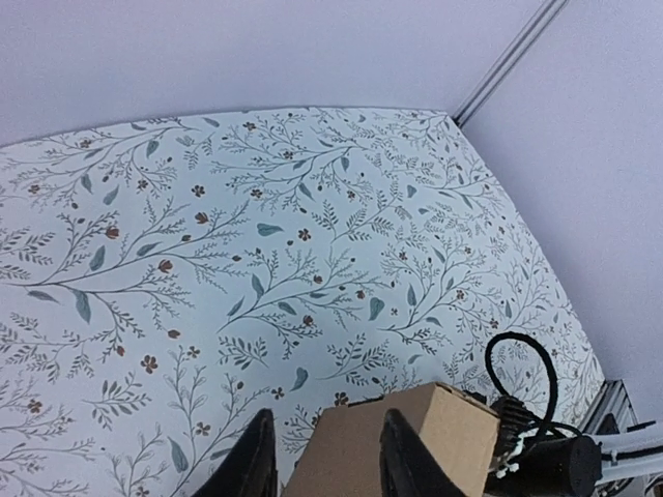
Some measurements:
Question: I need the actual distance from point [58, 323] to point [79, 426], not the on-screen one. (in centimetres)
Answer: ~10.2cm

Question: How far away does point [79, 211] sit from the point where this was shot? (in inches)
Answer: ~13.1in

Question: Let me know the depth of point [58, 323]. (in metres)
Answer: ~0.271m

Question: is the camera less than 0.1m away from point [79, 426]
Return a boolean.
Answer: false

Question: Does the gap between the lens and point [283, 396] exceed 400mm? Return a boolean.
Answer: false

